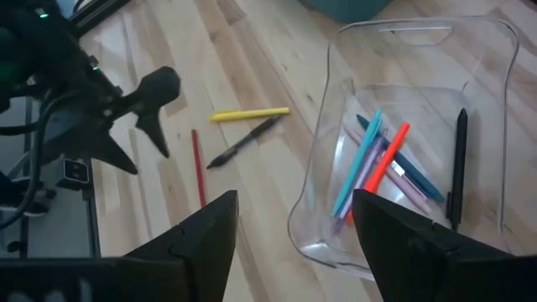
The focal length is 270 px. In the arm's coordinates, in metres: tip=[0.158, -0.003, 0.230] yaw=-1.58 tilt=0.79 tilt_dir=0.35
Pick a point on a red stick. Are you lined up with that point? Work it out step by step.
Red stick: at (197, 168)
Going straight down, the gripper lands at: (347, 238)
Gap right in the image ≈ -0.221 m
Gap up in the image ≈ 0.113 m
Image right, in the arm's axes = (cos(yaw), sin(yaw)) = (cos(-1.58), sin(-1.58)) = (-0.009, -1.000)
Image up, in the arm's axes = (-sin(yaw), cos(yaw)) = (1.000, -0.009)
Move = gap right · image right + gap up · image up = -0.221 · (-0.009, -1.000) + 0.113 · (1.000, -0.009) = (0.115, 0.220) m
Goal = tip + move = (0.158, -0.003) + (0.115, 0.220) = (0.273, 0.217) m
Distance to move = √(0.115² + 0.220²) = 0.248 m
Lined up (within 0.02 m)? 0.248 ≥ 0.02, so no
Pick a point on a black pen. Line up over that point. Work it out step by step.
Black pen: at (243, 143)
Going straight down, the gripper lands at: (347, 238)
Gap right in the image ≈ -0.140 m
Gap up in the image ≈ 0.145 m
Image right, in the arm's axes = (cos(yaw), sin(yaw)) = (cos(-1.58), sin(-1.58)) = (-0.009, -1.000)
Image up, in the arm's axes = (-sin(yaw), cos(yaw)) = (1.000, -0.009)
Move = gap right · image right + gap up · image up = -0.140 · (-0.009, -1.000) + 0.145 · (1.000, -0.009) = (0.146, 0.139) m
Goal = tip + move = (0.158, -0.003) + (0.146, 0.139) = (0.304, 0.136) m
Distance to move = √(0.146² + 0.139²) = 0.202 m
Lined up before moving (within 0.02 m)? 0.202 ≥ 0.02, so no
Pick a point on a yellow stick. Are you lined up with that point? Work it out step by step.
Yellow stick: at (249, 113)
Going straight down, the gripper lands at: (347, 238)
Gap right in the image ≈ -0.130 m
Gap up in the image ≈ 0.191 m
Image right, in the arm's axes = (cos(yaw), sin(yaw)) = (cos(-1.58), sin(-1.58)) = (-0.009, -1.000)
Image up, in the arm's axes = (-sin(yaw), cos(yaw)) = (1.000, -0.009)
Move = gap right · image right + gap up · image up = -0.130 · (-0.009, -1.000) + 0.191 · (1.000, -0.009) = (0.192, 0.128) m
Goal = tip + move = (0.158, -0.003) + (0.192, 0.128) = (0.350, 0.125) m
Distance to move = √(0.192² + 0.128²) = 0.231 m
Lined up (within 0.02 m)? 0.231 ≥ 0.02, so no
